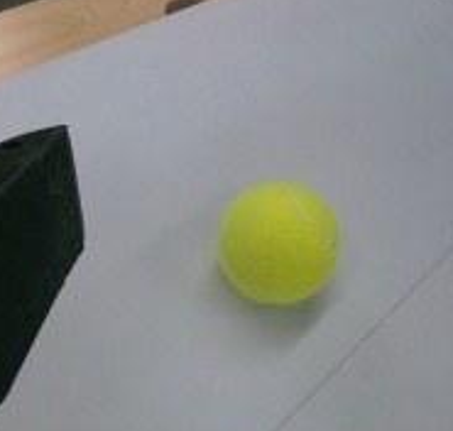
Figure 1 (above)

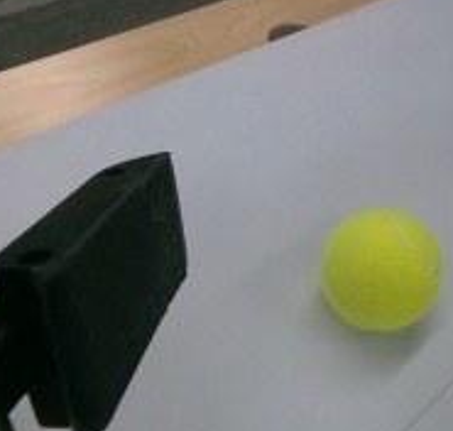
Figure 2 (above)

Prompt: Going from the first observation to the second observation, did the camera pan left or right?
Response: left

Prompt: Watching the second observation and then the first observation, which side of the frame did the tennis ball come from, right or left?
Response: right

